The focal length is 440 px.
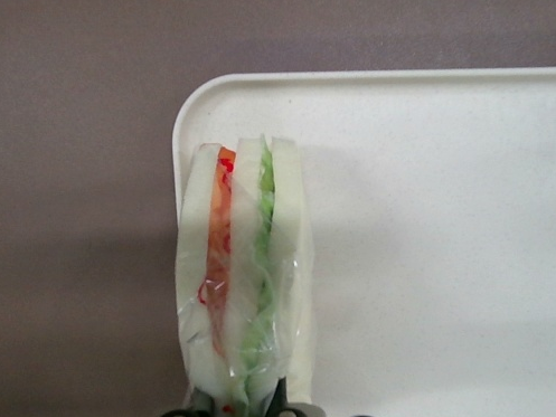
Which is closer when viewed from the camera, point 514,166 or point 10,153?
point 514,166

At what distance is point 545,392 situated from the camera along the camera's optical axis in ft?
0.759

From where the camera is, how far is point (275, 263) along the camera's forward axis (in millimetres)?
169

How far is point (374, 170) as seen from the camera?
0.742 ft

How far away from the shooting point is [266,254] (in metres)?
0.171

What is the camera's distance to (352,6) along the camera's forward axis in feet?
0.724

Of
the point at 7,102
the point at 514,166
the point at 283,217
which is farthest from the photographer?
the point at 7,102

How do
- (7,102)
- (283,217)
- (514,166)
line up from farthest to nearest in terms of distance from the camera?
(7,102) > (514,166) > (283,217)

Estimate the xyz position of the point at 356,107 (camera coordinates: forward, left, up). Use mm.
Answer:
(223, -40, 51)

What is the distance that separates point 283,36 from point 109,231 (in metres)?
0.142

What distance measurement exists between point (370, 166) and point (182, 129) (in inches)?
3.90

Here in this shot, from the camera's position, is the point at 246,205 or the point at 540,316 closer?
the point at 246,205

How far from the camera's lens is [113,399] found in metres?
0.263

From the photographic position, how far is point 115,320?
25.6 cm

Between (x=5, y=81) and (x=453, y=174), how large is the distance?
0.243 meters

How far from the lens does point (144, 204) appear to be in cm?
24.5

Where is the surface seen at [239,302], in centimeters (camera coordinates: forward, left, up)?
(15.7, 1.4, -3.4)

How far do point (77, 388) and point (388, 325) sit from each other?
0.192 meters

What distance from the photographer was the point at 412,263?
0.230 meters

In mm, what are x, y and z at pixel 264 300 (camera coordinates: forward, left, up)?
(158, 5, -34)

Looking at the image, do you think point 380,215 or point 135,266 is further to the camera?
point 135,266

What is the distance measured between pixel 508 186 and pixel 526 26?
79 mm

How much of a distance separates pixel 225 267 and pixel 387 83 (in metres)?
0.127
